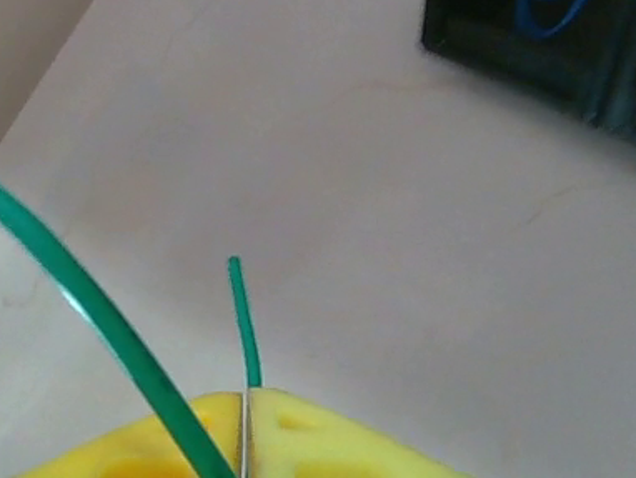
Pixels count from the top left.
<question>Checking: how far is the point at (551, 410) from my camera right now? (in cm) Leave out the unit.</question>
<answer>31.6</answer>
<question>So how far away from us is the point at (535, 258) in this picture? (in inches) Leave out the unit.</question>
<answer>13.7</answer>
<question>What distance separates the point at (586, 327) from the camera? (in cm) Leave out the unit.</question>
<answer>32.3</answer>
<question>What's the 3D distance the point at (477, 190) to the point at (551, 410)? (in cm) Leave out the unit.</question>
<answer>12.3</answer>
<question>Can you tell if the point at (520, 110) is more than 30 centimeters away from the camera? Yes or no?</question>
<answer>Yes.</answer>
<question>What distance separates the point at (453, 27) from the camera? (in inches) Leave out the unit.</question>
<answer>15.0</answer>
